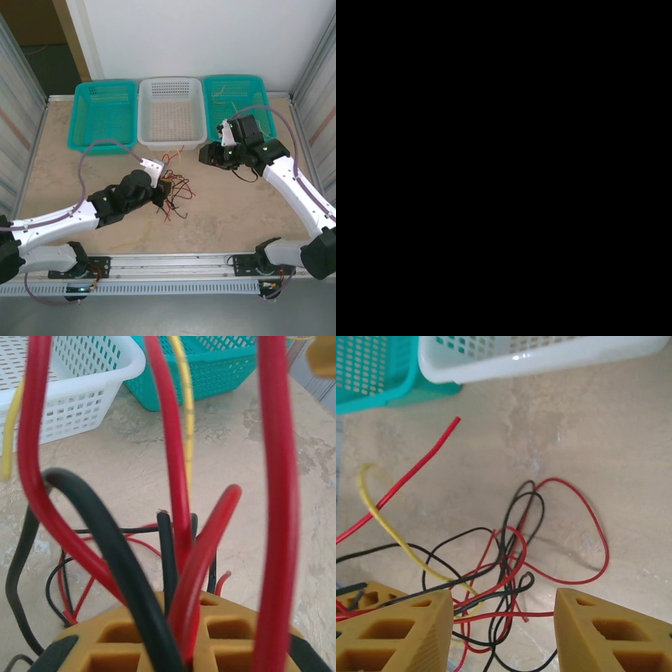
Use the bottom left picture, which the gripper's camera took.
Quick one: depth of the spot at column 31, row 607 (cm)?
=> 22.9cm
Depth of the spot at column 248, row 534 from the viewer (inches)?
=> 12.8in
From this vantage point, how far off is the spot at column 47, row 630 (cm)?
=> 22.4cm
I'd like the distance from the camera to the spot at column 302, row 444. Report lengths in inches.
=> 17.7in
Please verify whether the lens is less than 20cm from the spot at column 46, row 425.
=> no
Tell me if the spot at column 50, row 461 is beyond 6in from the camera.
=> yes
